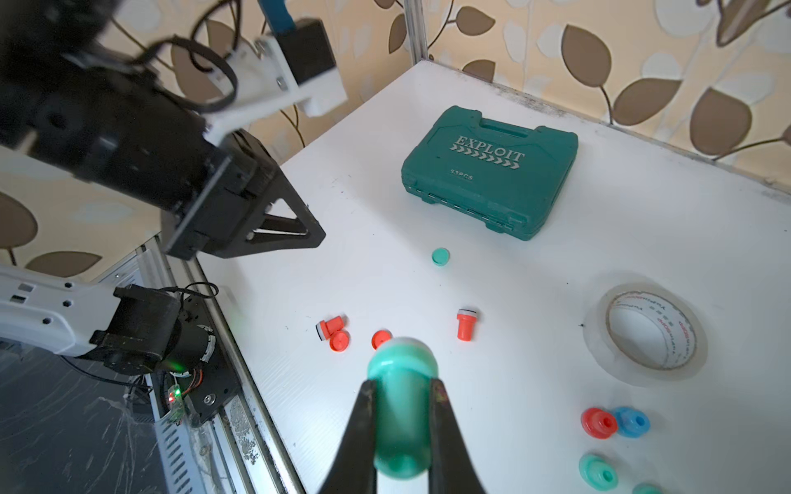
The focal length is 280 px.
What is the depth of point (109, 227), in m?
0.547
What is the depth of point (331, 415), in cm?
35.3
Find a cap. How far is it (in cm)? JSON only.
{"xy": [339, 340], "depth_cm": 39.7}
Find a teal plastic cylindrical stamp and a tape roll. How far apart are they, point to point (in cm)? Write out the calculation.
Teal plastic cylindrical stamp: at (402, 367), depth ≈ 9.5 cm
Tape roll: at (644, 332), depth ≈ 33.1 cm
Offset in the image plane ≈ 29.5 cm
Depth offset = 33.1 - 9.5 = 23.6 cm
Total distance = sqrt(offset in the image plane^2 + depth offset^2) = sqrt(29.5^2 + 23.6^2) = 37.8 cm
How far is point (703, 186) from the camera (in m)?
0.411
